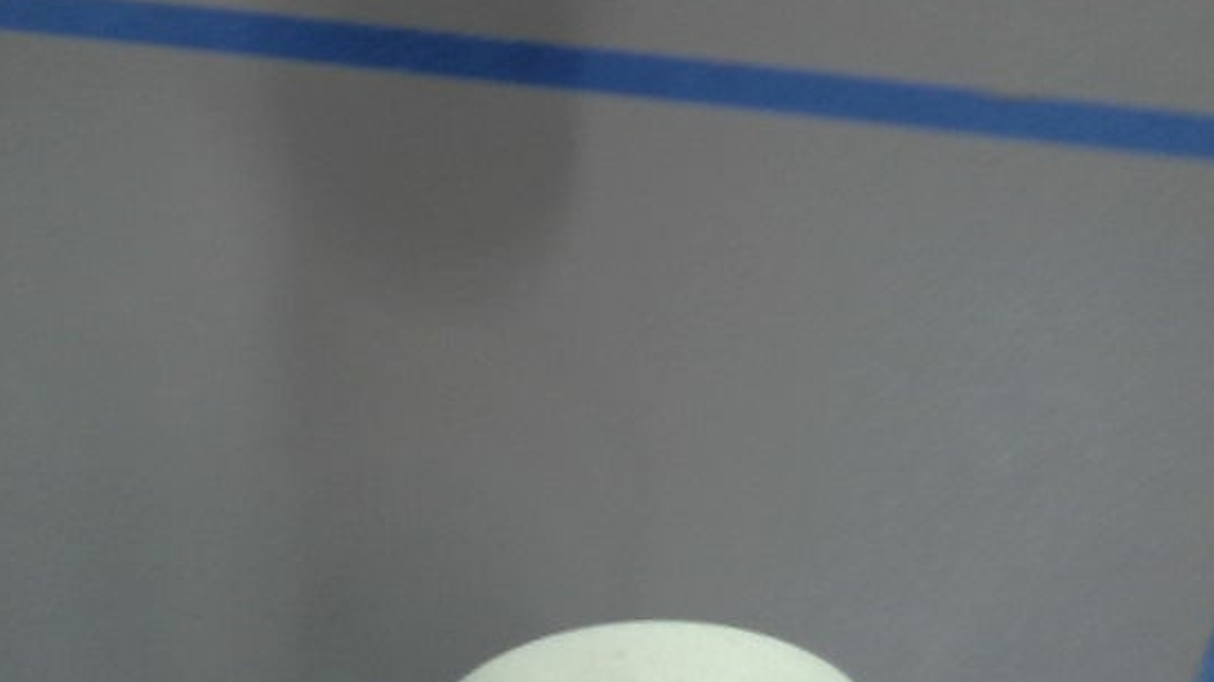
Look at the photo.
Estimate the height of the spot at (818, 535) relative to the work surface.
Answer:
Its height is 0 centimeters.
